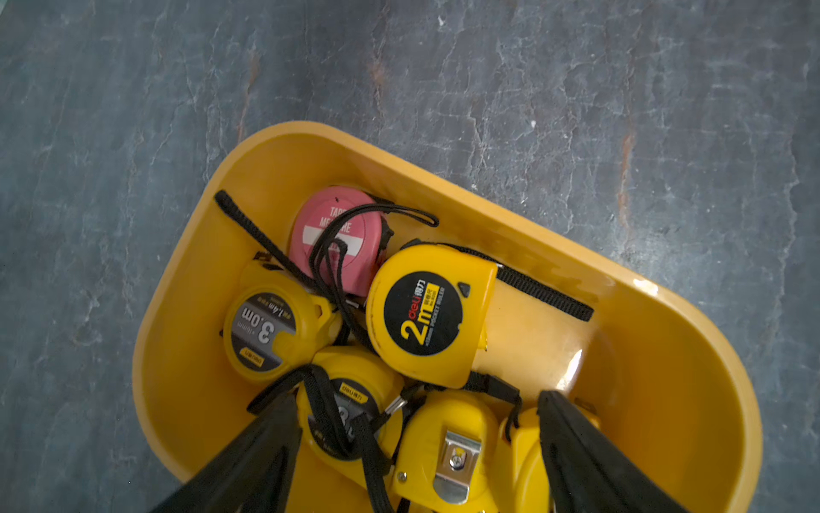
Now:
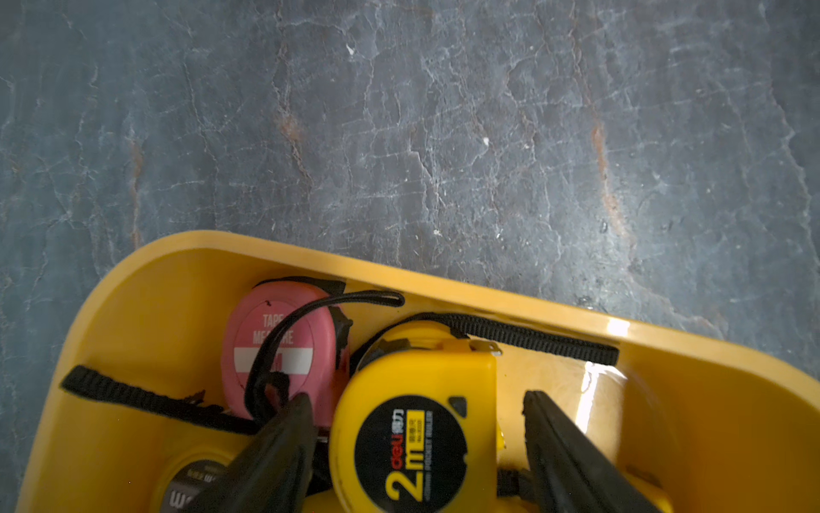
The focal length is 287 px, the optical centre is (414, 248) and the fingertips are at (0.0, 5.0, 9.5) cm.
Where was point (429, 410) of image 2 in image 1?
[443, 287]
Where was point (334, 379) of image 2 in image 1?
[373, 266]
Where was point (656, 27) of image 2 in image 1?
[706, 63]
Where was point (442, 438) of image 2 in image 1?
[446, 308]
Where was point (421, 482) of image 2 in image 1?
[425, 332]
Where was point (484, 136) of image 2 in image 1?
[532, 119]
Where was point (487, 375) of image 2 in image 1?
[489, 275]
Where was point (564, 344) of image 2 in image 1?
[552, 294]
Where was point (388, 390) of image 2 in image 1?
[418, 265]
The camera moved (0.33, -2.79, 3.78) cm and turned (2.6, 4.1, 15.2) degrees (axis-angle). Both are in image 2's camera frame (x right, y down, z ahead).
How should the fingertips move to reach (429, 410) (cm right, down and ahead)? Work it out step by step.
In image 1: (443, 287)
Lens distortion: small
Without the rotation = (443, 287) rotated by (-2.6, -4.1, -15.2) degrees = (434, 294)
Parallax in y = 294 - 410 = -116 px
Pixels from centre = 294 - 248 = 46 px
Depth = (focal length × move down - pixels from centre × move ahead) / parallax = (287 × (-2.79) - 46 × 3.78) / (-116) = (-800.73 - 173.88) / (-116) = -974.61 / (-116) = 8.4 cm
Right of the camera ≈ 0.5 cm
Down from the camera ≈ 4.5 cm
Offset = (right, down, depth) - fingertips = (0.5, 4.5, 8.4) - (0.0, 5.0, 9.5) = (0.5, -0.5, -1.1) cm
If I closed now, would that point be between the fingertips? maybe
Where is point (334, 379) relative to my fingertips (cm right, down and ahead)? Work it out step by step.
In image 1: (373, 266)
Lens distortion: small
Without the rotation = (373, 266) rotated by (-2.6, -4.1, -15.2) degrees = (360, 292)
Parallax in y = 292 - 379 = -87 px
Pixels from centre = 292 - 248 = 44 px
Depth = (focal length × move down - pixels from centre × move ahead) / parallax = (287 × (-2.79) - 44 × 3.78) / (-87) = (-800.73 - 166.32) / (-87) = -967.05 / (-87) = 11.1 cm
Right of the camera ≈ -3.1 cm
Down from the camera ≈ 4.8 cm
Offset = (right, down, depth) - fingertips = (-3.1, 4.8, 11.1) - (0.0, 5.0, 9.5) = (-3.1, -0.2, 1.6) cm
If I closed now, would that point be between the fingertips? no
